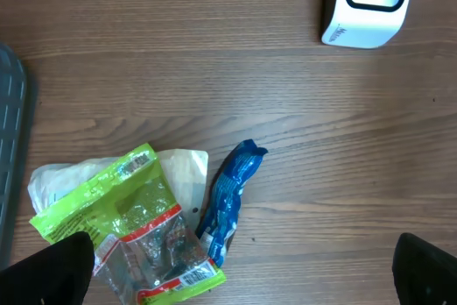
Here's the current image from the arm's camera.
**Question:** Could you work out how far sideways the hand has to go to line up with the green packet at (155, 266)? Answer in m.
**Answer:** left by 0.09

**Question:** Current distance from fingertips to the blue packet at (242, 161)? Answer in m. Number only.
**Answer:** 0.25

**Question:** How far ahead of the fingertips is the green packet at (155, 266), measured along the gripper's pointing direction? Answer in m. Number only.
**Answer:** 0.16

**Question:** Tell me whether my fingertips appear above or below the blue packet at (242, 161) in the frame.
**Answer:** below

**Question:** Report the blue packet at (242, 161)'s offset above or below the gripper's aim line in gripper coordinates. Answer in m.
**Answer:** down by 0.09

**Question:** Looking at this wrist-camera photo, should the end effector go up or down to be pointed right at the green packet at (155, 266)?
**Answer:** down

